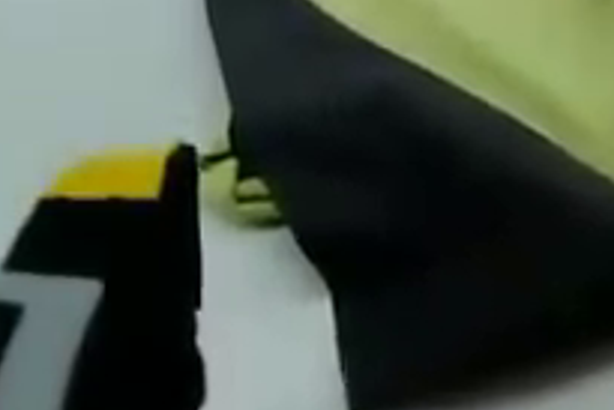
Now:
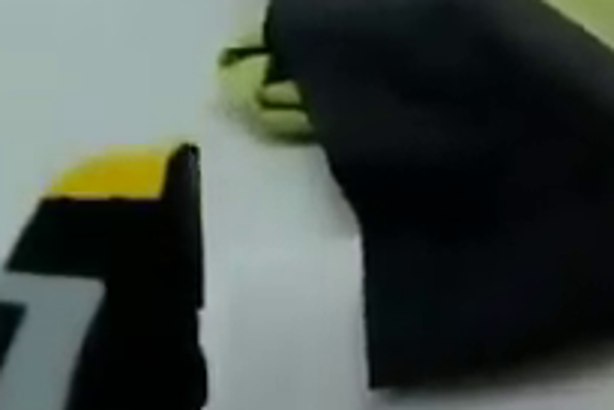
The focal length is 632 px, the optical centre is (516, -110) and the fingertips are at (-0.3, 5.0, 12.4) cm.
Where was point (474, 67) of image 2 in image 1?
[410, 150]
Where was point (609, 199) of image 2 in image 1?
[526, 247]
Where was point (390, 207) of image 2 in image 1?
[352, 271]
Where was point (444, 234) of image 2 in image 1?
[402, 286]
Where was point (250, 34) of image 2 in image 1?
[218, 140]
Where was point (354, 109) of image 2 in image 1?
[313, 193]
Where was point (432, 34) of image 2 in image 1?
[371, 125]
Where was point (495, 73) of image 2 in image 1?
[427, 153]
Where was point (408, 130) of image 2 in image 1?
[361, 205]
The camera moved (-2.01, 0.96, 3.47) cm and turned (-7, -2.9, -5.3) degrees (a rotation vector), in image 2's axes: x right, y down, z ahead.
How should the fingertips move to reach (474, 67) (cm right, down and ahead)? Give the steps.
Same point in image 1: (410, 150)
Lens distortion: too large to triangulate
Depth ≈ 16.9 cm
Right of the camera ≈ -1.2 cm
Down from the camera ≈ 4.9 cm
Offset = (right, down, depth) - fingertips = (-1.2, 4.9, 16.9) - (-0.3, 5.0, 12.4) = (-0.9, -0.1, 4.5) cm
Between the fingers? no
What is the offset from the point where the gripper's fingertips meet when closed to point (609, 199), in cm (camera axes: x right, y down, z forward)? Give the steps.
Same point in image 1: (526, 247)
Lens distortion: too large to triangulate
Depth ≈ 14.4 cm
Right of the camera ≈ 2.3 cm
Down from the camera ≈ 7.8 cm
Offset = (right, down, depth) - fingertips = (2.3, 7.8, 14.4) - (-0.3, 5.0, 12.4) = (2.6, 2.8, 2.0) cm
Between the fingers? no
